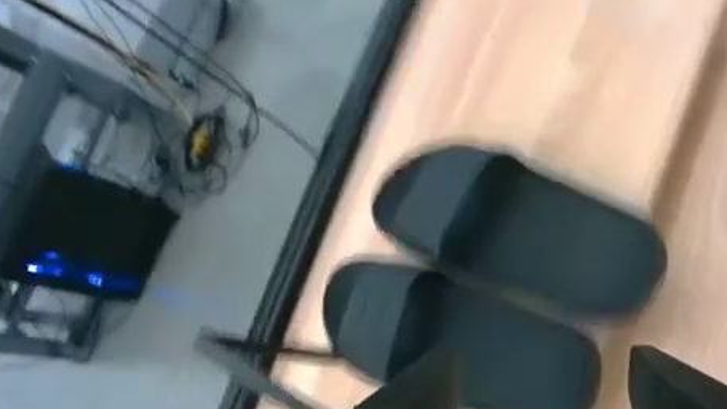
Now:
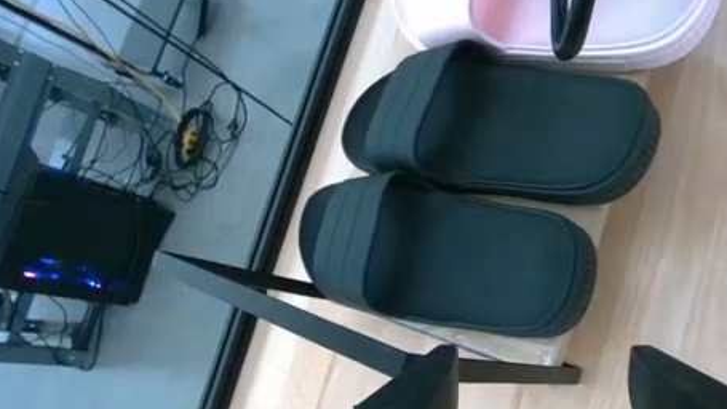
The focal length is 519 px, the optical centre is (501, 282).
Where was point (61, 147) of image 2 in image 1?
[71, 138]
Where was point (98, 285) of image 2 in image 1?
[99, 283]
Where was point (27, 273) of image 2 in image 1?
[31, 268]
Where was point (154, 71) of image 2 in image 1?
[169, 73]
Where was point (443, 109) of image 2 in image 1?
[471, 212]
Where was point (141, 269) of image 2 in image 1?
[144, 267]
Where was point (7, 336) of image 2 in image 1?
[5, 326]
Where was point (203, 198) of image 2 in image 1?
[211, 204]
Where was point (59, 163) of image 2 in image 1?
[70, 158]
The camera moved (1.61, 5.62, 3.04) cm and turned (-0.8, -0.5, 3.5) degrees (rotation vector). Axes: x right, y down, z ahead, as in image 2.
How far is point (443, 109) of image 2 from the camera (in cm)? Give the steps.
Same point in image 1: (471, 212)
Lens distortion: small
Without the rotation = (471, 212) rotated by (0.8, 0.5, -3.5) degrees = (471, 206)
Parallax in y = 206 - 109 = 97 px
Pixels from centre = 206 - 282 = -76 px
Depth = (focal length * move down - pixels from centre * move ahead) / parallax = (519 * 5.62 - (-76) * 3.04) / 97 = (2916.78 - (-231.04)) / 97 = 3147.82 / 97 = 32.5 cm
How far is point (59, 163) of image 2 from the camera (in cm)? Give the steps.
Same point in image 1: (70, 158)
Lens distortion: small
Without the rotation = (70, 158) rotated by (0.8, 0.5, -3.5) degrees = (69, 178)
Parallax in y = 178 - 163 = 15 px
Pixels from centre = 178 - 282 = -104 px
Depth = (focal length * move down - pixels from centre * move ahead) / parallax = (519 * 5.62 - (-104) * 3.04) / 15 = (2916.78 - (-316.16)) / 15 = 3232.94 / 15 = 215.5 cm
